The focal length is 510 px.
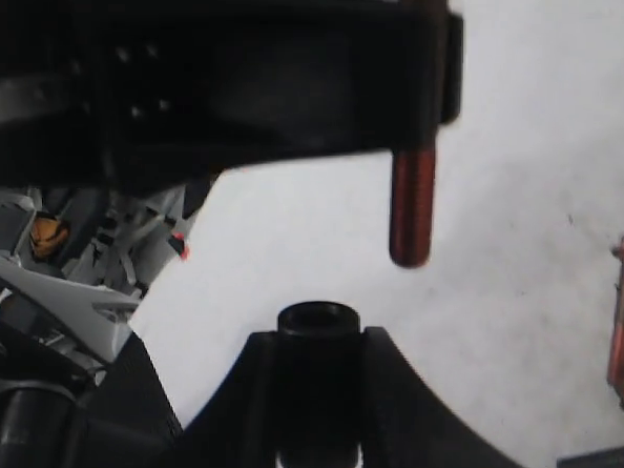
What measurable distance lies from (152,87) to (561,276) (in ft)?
0.727

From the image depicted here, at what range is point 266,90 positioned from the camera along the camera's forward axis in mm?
112

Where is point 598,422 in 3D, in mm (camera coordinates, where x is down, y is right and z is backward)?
(81, 124, -228)

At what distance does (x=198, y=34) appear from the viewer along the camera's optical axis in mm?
110

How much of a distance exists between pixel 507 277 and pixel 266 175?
27.3cm

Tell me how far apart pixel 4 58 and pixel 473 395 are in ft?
0.826

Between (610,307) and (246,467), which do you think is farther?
(610,307)

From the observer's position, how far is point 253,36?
0.108m

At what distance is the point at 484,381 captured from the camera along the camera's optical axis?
27.2cm

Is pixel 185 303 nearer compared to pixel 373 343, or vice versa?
pixel 373 343

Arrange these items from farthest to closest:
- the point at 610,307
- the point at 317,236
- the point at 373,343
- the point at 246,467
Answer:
the point at 317,236
the point at 610,307
the point at 373,343
the point at 246,467

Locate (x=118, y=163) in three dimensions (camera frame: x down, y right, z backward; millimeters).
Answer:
(-17, -47, -124)

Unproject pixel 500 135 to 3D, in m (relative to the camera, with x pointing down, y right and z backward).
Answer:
(-0.060, 0.114, -0.311)

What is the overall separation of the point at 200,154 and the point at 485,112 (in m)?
0.252

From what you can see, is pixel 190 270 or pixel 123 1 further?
pixel 190 270

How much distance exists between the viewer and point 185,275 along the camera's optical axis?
0.541 metres

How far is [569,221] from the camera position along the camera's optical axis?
265 mm

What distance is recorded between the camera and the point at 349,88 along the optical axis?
109mm

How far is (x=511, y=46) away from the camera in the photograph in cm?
32.5

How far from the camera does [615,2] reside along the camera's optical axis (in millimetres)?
282

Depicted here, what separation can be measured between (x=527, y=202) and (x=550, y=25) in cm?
11.4

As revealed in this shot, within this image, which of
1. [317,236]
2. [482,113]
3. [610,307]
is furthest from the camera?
[317,236]

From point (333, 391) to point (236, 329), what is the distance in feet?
1.158
